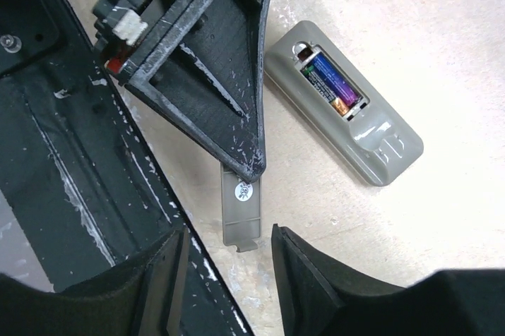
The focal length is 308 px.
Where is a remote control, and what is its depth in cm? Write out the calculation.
Position in the image: (381, 145)
Edge pixels: (280, 39), (402, 171)
Span in the image = √((402 − 280)² + (171 − 39)²) = 180 px
True span ≈ 12.9 cm
Distance = focal length × true span / span in the image = 308 × 12.9 / 180 = 22.1 cm
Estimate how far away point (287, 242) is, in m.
0.11
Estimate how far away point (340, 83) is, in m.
0.22
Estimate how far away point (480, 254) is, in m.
0.23
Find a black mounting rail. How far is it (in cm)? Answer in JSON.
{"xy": [71, 184], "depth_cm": 23.1}
